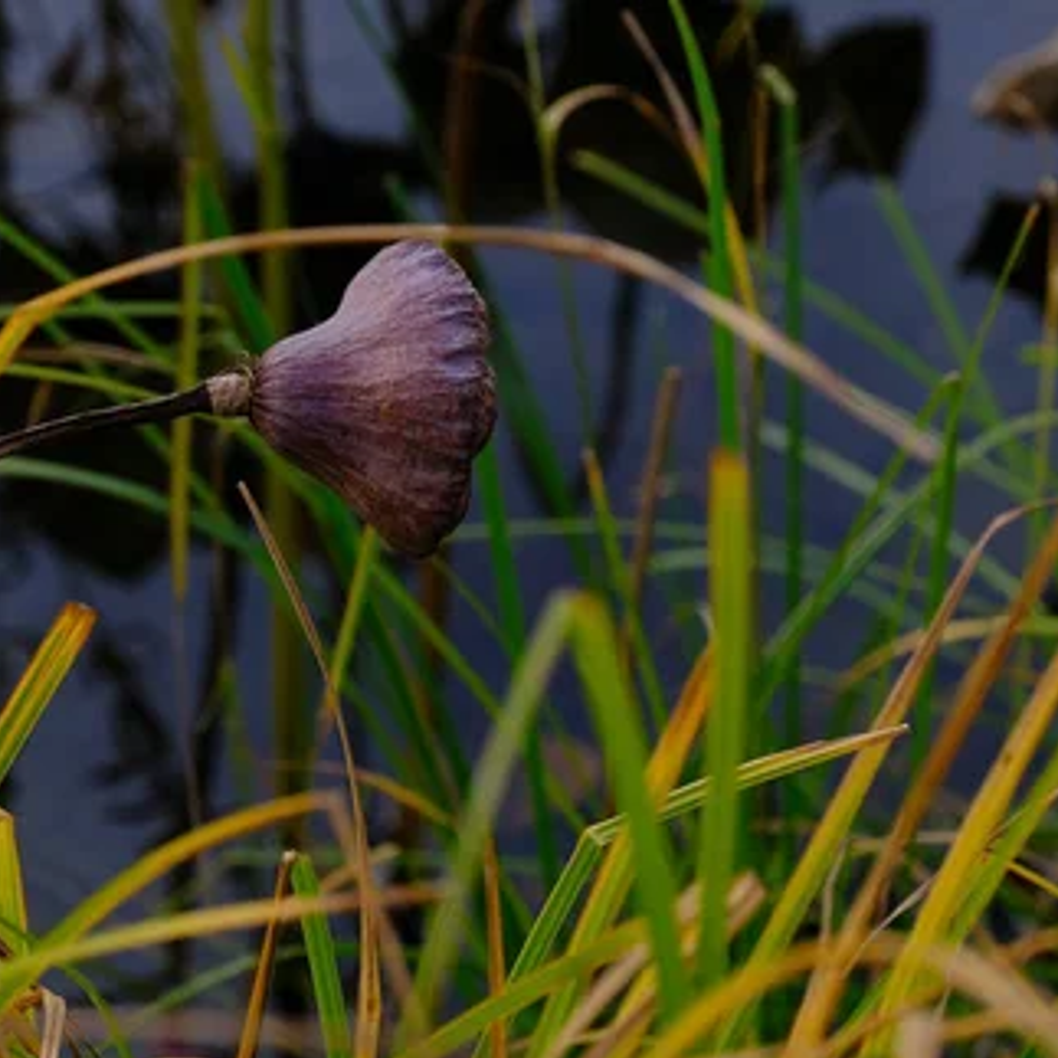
the dry grass blade located at (358, 817) depth value (mm): 960
line length the brown seed pod located at (384, 394) to the dry grass blade located at (358, 817) (mm): 128
real distance the spot at pixel (424, 407) to the spot at pixel (407, 463) (mm): 18
distance from the spot at pixel (401, 381) to the spot at pixel (299, 397) (mm): 33
distance from camera to the spot at pixel (407, 463) (mm): 947
